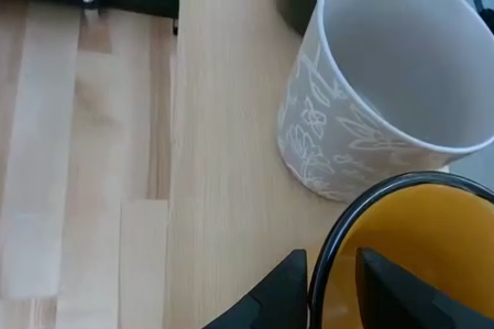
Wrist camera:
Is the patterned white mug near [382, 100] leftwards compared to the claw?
No.
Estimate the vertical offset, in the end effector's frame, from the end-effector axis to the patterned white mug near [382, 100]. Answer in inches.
Up: 1.6 in.
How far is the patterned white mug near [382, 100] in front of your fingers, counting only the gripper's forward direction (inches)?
Around 4.9 in.
